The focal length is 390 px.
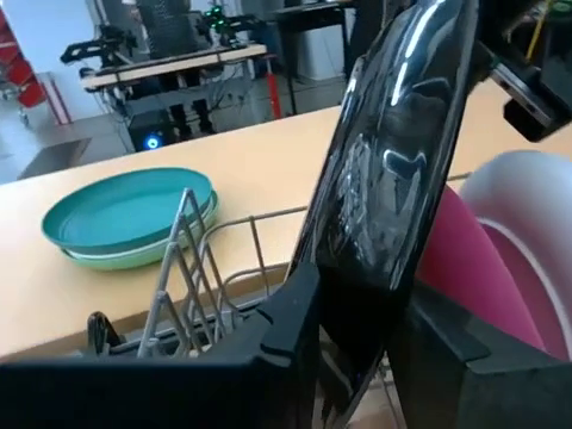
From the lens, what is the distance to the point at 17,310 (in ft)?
1.695

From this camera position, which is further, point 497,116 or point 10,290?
point 497,116

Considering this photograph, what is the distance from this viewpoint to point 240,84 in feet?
11.267

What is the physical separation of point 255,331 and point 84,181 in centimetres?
101.8

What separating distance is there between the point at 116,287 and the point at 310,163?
0.456 metres

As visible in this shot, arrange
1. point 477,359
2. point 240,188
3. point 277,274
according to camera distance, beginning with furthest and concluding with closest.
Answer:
point 240,188
point 277,274
point 477,359

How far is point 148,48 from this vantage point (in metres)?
2.846

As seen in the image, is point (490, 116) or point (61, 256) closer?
point (61, 256)

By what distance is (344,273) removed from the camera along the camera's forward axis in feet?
0.319

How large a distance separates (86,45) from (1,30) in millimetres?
2758

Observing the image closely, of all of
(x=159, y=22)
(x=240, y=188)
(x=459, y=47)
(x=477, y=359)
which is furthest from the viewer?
(x=159, y=22)

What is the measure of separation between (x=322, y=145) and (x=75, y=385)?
90.2 centimetres

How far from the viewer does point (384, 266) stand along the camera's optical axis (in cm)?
9.0

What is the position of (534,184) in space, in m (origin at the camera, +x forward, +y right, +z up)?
(0.184, 0.123, 0.015)

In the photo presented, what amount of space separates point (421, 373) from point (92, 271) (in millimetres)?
590

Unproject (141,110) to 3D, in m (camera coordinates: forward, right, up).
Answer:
(3.038, -1.113, 0.805)

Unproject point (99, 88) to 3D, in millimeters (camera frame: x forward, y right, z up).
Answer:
(2771, -1305, 883)

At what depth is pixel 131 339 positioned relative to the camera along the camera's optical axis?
0.459 meters

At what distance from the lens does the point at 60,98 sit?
516.4 centimetres

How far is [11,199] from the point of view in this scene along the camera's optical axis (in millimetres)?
924

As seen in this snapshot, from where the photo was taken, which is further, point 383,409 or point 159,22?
point 159,22

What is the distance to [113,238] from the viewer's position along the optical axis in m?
0.587

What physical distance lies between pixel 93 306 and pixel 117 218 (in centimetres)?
18.7
